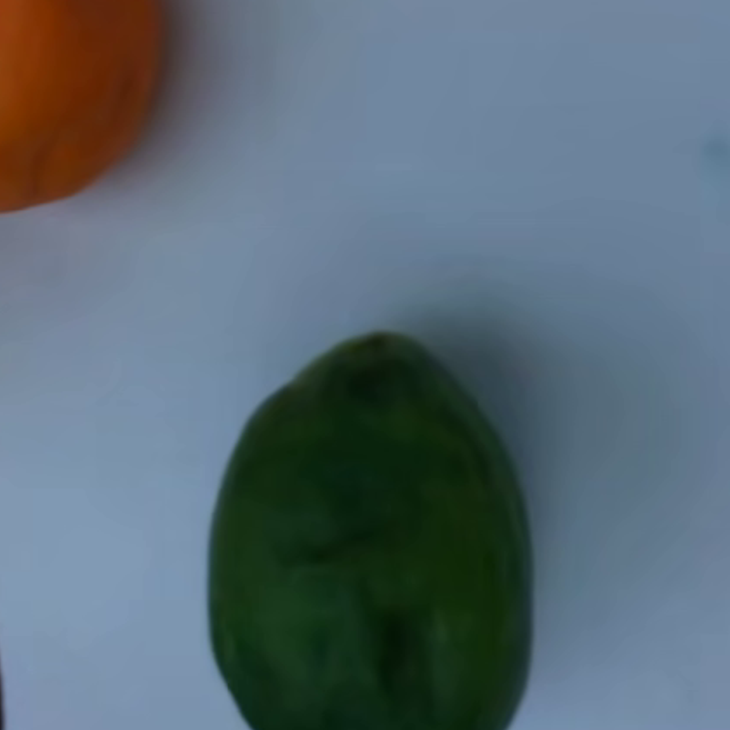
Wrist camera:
the lime near <371, 551> approach-axis distance ahead of gripper: 5 centimeters
